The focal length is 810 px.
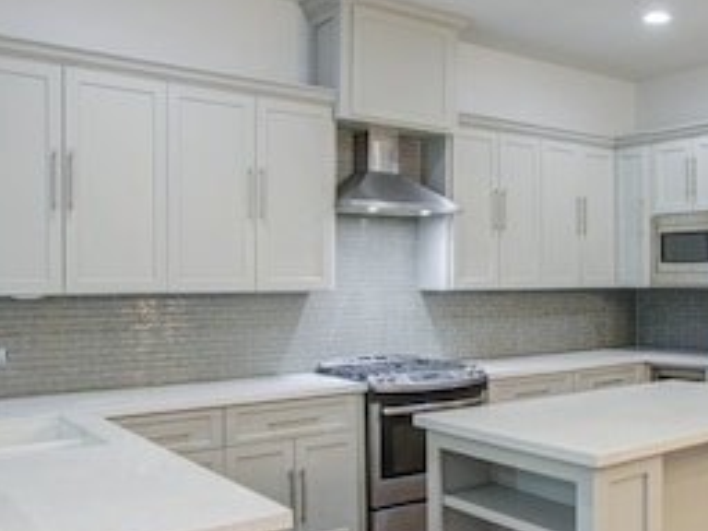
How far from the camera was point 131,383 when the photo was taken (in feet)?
13.6

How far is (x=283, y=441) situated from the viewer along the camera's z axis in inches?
153

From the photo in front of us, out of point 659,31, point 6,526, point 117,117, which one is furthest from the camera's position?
point 659,31

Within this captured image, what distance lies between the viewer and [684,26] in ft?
15.1

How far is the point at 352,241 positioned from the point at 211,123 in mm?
1123

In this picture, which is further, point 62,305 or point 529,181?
point 529,181

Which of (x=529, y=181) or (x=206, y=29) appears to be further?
(x=529, y=181)

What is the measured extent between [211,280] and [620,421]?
83.3 inches

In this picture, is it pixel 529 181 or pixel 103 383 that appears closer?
pixel 103 383

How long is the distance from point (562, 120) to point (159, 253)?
9.96 feet

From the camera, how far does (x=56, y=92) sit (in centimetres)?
374

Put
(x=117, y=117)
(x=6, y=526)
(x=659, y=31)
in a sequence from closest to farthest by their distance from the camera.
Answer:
(x=6, y=526) → (x=117, y=117) → (x=659, y=31)

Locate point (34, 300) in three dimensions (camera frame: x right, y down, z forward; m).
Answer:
(-1.36, 0.16, 3.97)

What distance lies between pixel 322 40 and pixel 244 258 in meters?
1.28

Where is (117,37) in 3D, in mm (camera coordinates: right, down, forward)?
(-1056, -1062, 4140)

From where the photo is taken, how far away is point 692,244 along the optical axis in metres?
4.97

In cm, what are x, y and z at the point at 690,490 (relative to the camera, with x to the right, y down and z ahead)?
(125, 85, 284)

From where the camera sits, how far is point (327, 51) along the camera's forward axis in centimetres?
443

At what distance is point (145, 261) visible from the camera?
3901mm

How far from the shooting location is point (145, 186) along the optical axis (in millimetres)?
3909

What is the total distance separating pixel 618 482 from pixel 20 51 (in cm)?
291

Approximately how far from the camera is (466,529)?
3.00 m

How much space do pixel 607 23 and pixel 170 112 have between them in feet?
8.21
